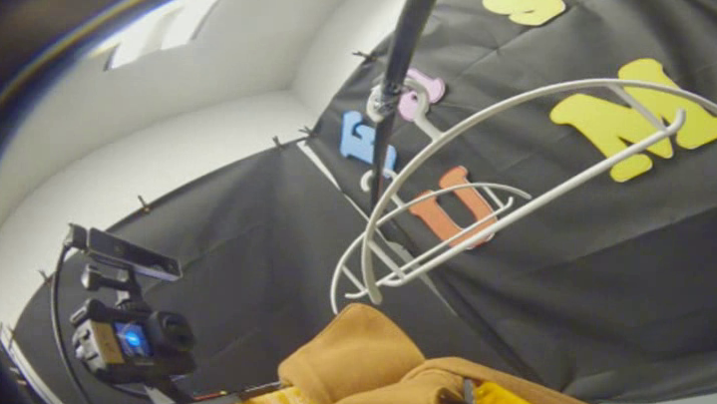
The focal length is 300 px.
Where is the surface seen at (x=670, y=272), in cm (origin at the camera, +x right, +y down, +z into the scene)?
(84.8, 14.4, 47.0)

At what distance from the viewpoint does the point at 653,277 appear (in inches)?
20.48

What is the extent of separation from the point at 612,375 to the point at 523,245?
71.0 cm

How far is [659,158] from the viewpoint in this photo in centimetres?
44.6

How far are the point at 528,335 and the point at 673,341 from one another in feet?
1.915

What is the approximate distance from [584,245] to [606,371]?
0.624 metres

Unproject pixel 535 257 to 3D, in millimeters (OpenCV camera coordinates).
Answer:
(553, 181, 822)

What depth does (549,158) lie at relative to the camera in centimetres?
70.7

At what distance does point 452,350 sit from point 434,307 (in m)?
0.206

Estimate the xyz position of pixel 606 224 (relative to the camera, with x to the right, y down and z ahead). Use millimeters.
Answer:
(668, 22, 626)

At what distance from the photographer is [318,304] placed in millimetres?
1112

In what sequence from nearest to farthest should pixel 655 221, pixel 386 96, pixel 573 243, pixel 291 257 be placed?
pixel 386 96 < pixel 655 221 < pixel 573 243 < pixel 291 257

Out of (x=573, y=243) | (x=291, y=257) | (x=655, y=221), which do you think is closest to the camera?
(x=655, y=221)

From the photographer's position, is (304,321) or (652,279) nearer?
(652,279)

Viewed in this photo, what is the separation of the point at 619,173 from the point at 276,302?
1.374m

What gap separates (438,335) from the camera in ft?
3.021

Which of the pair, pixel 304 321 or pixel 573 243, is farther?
pixel 304 321

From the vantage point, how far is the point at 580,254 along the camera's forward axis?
0.699 meters

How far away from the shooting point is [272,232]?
1.189 m

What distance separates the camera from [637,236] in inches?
21.65

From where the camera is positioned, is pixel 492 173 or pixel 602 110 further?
pixel 492 173

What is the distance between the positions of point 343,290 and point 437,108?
0.773 meters

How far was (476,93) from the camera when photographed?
0.789m
